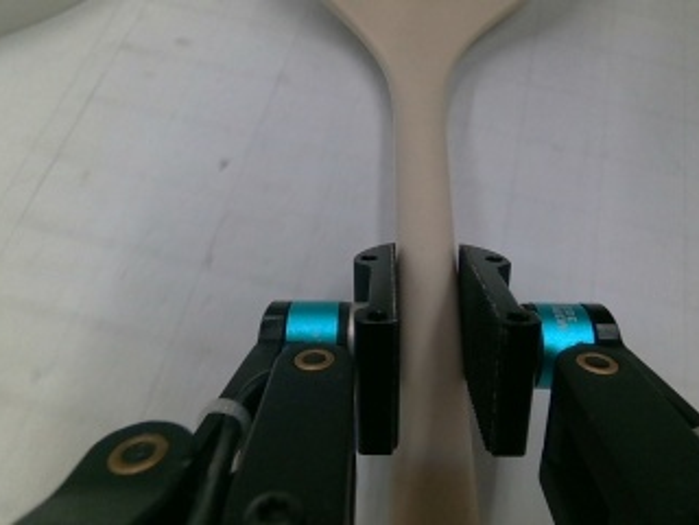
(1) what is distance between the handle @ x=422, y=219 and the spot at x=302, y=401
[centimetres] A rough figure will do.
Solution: Roughly 5 centimetres.
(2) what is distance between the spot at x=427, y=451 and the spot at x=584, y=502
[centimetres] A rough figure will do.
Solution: Roughly 3 centimetres.
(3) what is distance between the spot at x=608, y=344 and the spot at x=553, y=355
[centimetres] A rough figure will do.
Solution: Roughly 1 centimetre.
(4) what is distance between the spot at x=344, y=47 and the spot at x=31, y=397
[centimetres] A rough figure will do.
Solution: Roughly 12 centimetres.
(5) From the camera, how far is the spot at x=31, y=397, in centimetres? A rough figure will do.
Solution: Roughly 11 centimetres.
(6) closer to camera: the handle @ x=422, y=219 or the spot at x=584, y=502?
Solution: The spot at x=584, y=502.
